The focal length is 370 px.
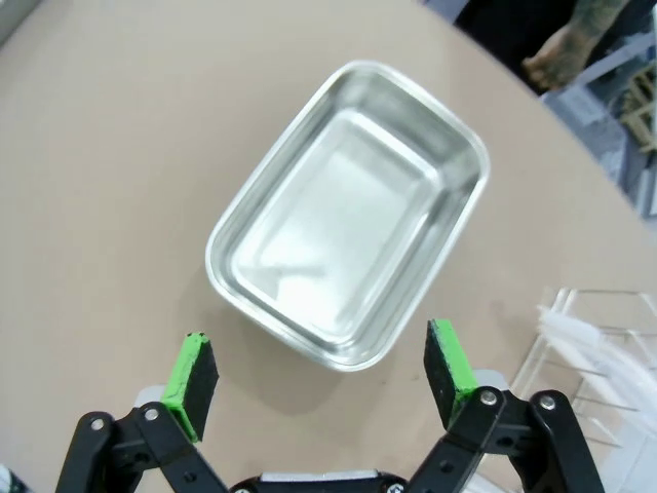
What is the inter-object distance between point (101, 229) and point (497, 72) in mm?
398

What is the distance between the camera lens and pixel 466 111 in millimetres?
316

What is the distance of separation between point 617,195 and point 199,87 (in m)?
0.463

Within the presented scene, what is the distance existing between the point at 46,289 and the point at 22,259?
38 millimetres

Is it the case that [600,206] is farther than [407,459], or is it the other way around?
[600,206]

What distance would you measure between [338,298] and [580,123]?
5.856 ft

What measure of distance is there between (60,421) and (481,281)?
375 mm

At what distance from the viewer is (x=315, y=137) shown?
0.286 metres

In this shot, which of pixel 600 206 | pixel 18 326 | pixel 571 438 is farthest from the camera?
pixel 600 206

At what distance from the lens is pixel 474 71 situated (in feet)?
1.062

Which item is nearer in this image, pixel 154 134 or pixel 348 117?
pixel 154 134

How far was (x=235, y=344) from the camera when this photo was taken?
260mm

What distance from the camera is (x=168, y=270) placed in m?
0.257

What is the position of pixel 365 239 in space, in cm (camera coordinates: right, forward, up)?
(2.9, 28.5, 1.0)

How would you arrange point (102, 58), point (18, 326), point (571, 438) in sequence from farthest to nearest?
1. point (102, 58)
2. point (18, 326)
3. point (571, 438)

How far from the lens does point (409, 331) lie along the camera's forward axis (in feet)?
0.930

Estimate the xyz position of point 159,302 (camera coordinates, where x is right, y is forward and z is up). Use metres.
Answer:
(-0.124, 0.253, -0.036)

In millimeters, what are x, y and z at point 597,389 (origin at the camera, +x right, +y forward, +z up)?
(283, 300, -143)

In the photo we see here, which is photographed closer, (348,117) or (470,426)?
(470,426)

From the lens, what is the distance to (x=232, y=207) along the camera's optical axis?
0.715ft

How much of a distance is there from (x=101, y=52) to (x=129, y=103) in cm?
7.3

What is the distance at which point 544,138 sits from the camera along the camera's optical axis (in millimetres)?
332

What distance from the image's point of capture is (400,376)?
27.8 centimetres
